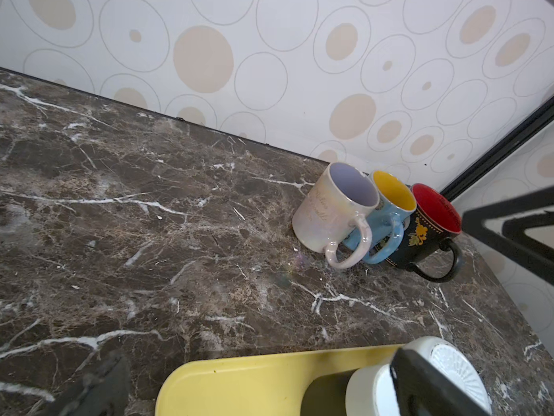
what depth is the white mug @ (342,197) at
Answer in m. 0.354
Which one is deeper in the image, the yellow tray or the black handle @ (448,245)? black handle
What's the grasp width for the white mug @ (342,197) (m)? 0.105
